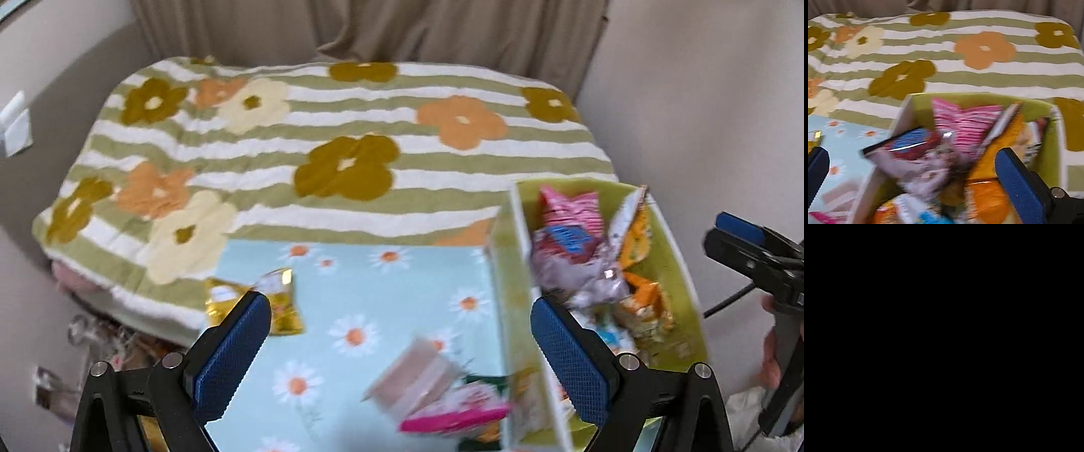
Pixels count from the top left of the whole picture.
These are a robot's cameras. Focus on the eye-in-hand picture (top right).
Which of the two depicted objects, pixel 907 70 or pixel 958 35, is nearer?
pixel 907 70

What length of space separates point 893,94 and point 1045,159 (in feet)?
2.091

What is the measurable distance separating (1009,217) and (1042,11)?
4.280 feet

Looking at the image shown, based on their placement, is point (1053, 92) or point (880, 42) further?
point (880, 42)

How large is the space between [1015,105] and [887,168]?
0.594 feet

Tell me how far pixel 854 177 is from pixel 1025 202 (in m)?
0.398

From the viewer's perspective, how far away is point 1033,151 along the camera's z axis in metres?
0.251

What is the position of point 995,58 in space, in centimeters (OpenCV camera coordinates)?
(22.3, -22.9, 83.3)

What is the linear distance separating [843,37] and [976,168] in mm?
1319

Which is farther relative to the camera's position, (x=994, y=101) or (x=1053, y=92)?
(x=1053, y=92)

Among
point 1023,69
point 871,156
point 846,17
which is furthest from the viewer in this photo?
point 846,17

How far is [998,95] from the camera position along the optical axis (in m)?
0.316

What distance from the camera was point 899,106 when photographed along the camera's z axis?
743 mm

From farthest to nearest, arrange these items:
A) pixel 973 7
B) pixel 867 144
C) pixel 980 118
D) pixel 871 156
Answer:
pixel 973 7, pixel 867 144, pixel 980 118, pixel 871 156

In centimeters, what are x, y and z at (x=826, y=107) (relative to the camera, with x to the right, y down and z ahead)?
(-53.1, -1.3, 78.0)

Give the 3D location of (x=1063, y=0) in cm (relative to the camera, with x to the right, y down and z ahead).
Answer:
(78.0, -65.6, 95.2)

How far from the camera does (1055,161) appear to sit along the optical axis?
0.814ft

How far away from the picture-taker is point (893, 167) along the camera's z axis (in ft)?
0.791

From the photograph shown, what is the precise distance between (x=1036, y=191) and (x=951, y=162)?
16.9cm

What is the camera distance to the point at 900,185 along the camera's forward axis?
24.9cm

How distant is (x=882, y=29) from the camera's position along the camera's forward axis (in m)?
1.107

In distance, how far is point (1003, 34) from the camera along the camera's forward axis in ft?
3.028

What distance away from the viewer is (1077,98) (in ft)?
2.017
